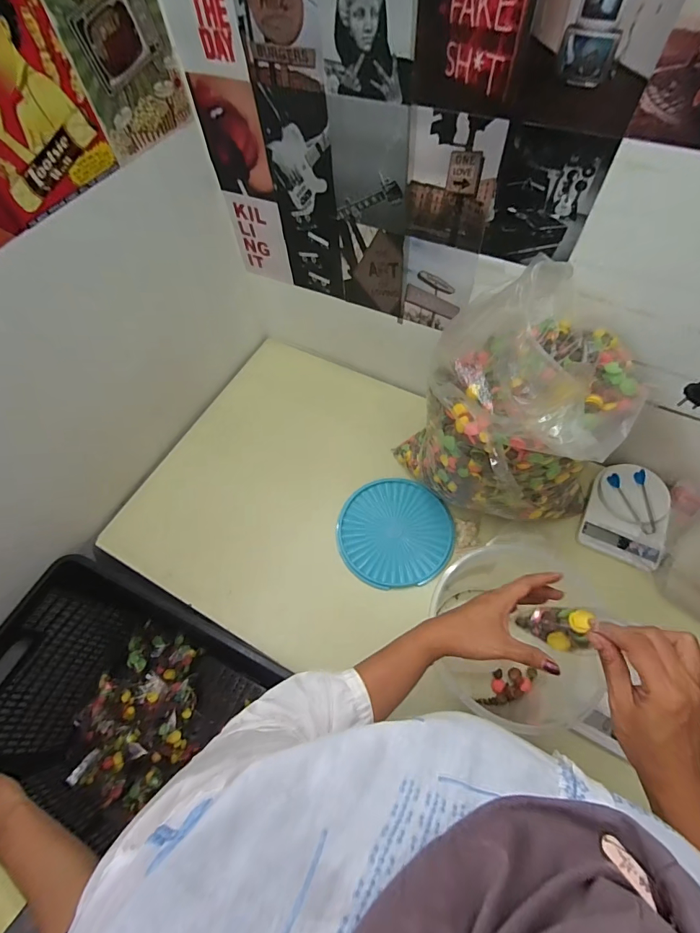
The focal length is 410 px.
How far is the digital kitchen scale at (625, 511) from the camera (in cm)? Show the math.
Edges: (645, 468), (615, 558)
Real size ≈ 16.7 cm
Size in the image = √((645 − 615)² + (558 − 468)²) = 95 px
Distance from the camera = focal length × real size / size in the image = 410 × 16.7 / 95 = 72.1 cm
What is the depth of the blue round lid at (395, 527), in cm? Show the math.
Edges: (335, 534), (454, 534)
Real size ≈ 22.0 cm
Size in the image = 454 − 335 = 119 px
Distance from the camera = focal length × real size / size in the image = 410 × 22.0 / 119 = 75.8 cm
